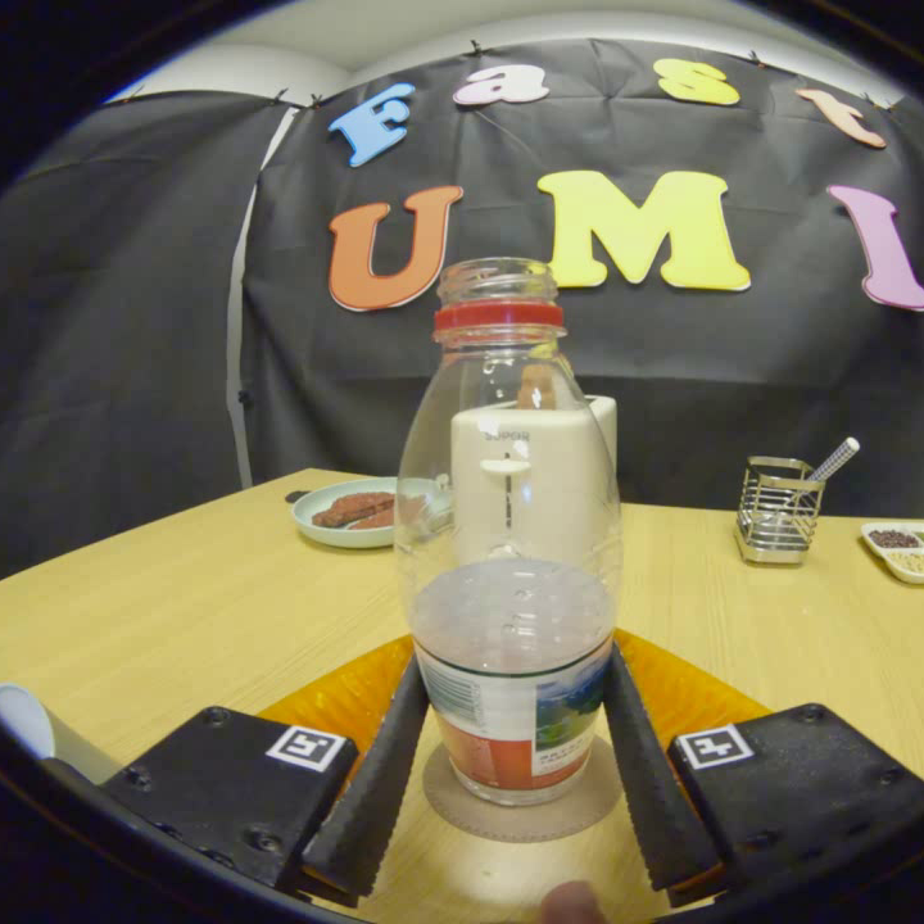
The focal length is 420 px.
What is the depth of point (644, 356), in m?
0.56
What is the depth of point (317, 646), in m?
0.26
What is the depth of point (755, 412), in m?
0.52
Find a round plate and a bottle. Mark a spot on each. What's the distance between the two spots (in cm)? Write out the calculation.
Round plate: pixel (343, 537), depth ≈ 40.4 cm
Bottle: pixel (508, 498), depth ≈ 9.2 cm
Gap in the image plane ≈ 18.4 cm
Depth gap = 40.4 - 9.2 = 31.2 cm
Straight-line distance = √(gap in the image plane² + depth gap²) = √(18.4² + 31.2²) = 36.2 cm
